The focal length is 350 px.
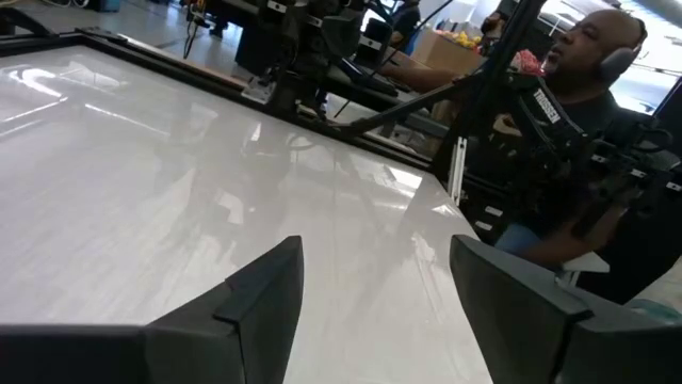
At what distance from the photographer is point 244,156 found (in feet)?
1.600

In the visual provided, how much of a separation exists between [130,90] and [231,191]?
279 mm

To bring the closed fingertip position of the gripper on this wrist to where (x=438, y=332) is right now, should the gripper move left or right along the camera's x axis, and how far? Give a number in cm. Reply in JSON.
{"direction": "right", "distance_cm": 8.2}

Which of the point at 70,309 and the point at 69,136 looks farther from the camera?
the point at 69,136

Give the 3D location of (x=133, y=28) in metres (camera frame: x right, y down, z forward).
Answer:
(-1.888, -1.497, 3.066)

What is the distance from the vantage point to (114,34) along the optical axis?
668 mm

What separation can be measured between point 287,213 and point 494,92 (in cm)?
47.6

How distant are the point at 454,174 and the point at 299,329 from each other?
49.2cm

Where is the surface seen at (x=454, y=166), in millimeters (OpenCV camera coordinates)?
(216, -55, 673)

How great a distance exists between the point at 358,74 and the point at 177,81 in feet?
1.844

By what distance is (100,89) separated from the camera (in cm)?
48.4

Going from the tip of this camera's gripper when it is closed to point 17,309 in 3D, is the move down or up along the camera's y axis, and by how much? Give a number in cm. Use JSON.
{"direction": "down", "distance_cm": 4.9}

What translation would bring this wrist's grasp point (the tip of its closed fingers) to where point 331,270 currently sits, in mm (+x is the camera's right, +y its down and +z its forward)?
(-22, 58, 242)

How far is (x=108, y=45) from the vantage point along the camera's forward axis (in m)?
0.614

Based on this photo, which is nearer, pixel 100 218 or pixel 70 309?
pixel 70 309

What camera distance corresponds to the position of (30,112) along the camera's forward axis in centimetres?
37.2

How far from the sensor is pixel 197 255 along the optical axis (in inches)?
11.65

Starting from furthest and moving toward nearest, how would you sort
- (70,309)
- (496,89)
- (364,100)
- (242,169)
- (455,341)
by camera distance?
(364,100)
(496,89)
(242,169)
(455,341)
(70,309)

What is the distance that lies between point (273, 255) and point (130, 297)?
8.12 inches

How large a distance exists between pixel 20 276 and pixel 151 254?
78 mm

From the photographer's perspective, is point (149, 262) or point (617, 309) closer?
point (617, 309)

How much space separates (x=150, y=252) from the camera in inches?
10.95

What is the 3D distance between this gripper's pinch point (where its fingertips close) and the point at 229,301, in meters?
0.056

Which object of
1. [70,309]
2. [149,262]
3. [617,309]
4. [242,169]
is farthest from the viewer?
[242,169]

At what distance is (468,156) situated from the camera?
0.703 meters

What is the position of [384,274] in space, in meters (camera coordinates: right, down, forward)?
(0.044, 0.088, 0.380)

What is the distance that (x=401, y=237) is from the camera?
18.45 inches
